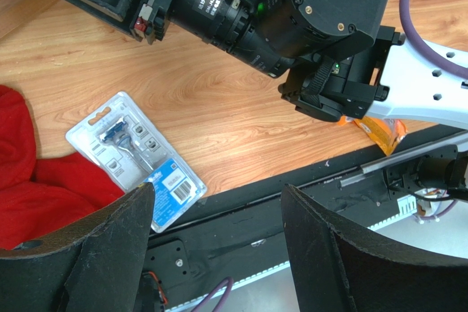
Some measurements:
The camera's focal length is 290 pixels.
If you cut the photo in half but wanted to keep the part of the red cloth at (x=6, y=196), which half would you keep, left or right? -> left
Would panning the wrist camera slightly left bring the blister pack nearer the image centre? -> yes
